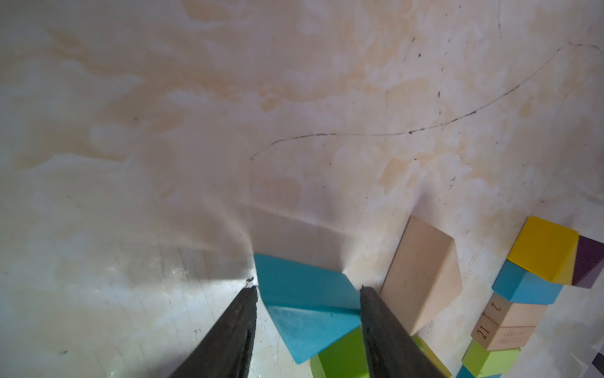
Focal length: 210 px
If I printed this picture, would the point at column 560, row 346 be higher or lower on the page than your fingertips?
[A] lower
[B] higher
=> A
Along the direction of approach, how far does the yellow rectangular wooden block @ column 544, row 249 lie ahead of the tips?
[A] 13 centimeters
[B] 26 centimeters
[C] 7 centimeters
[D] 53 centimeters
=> C
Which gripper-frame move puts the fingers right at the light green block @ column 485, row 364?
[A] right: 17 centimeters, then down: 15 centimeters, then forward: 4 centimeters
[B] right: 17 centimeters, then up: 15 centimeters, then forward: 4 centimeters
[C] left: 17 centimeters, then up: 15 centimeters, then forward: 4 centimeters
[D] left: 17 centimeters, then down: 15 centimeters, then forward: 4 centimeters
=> A
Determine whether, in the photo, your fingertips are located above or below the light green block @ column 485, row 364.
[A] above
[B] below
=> A
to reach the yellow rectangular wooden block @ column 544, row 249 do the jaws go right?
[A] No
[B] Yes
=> B
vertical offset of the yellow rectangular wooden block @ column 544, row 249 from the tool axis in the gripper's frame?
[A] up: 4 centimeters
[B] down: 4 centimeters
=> B
